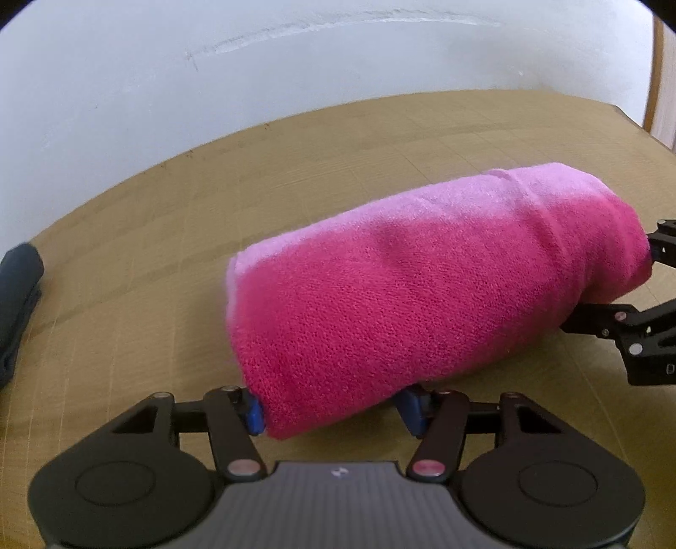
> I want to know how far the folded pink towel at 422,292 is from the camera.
120 mm.
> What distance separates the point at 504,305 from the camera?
119 mm or so.
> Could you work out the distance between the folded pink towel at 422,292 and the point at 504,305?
It's about 37 mm.
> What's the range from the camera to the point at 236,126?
That's 470 mm.
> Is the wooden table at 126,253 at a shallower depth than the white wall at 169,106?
Yes
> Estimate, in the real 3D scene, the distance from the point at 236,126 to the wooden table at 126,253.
I get 299 mm.
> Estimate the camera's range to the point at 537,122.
Depth: 387 mm.
